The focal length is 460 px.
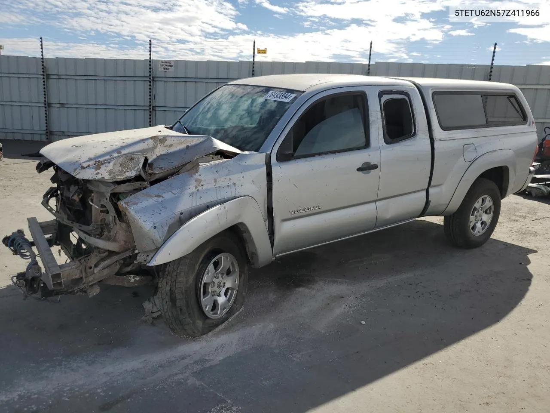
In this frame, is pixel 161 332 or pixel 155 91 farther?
pixel 155 91

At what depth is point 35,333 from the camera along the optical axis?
3.62 m

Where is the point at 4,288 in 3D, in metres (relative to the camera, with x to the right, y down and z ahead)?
(-2.51, 0.76, 4.28)

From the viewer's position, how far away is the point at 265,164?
3.71 metres

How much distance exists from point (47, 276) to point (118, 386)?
36.0 inches

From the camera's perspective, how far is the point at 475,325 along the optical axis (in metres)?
3.94

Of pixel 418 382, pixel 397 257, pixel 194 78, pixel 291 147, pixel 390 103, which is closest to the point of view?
pixel 418 382

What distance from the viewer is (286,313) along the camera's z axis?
4.06 metres

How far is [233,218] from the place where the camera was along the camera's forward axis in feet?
11.4

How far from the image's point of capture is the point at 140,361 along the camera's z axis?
10.9 ft

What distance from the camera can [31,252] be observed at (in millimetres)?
3543

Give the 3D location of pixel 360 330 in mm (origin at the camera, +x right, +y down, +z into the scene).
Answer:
(709, 1026, 3803)

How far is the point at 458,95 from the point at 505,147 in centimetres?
93

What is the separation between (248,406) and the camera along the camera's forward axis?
9.38 feet

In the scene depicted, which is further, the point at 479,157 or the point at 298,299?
the point at 479,157

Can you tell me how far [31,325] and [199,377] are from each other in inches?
62.8

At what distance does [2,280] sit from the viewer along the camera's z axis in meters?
4.41

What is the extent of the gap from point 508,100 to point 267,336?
14.4ft

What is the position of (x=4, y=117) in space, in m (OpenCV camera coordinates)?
(-8.84, -2.89, 14.99)

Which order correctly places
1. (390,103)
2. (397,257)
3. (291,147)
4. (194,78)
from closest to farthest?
(291,147) → (390,103) → (397,257) → (194,78)

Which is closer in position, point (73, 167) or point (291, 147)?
point (73, 167)

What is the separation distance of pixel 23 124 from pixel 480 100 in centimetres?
1428

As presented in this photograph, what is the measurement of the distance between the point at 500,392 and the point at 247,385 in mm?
1706
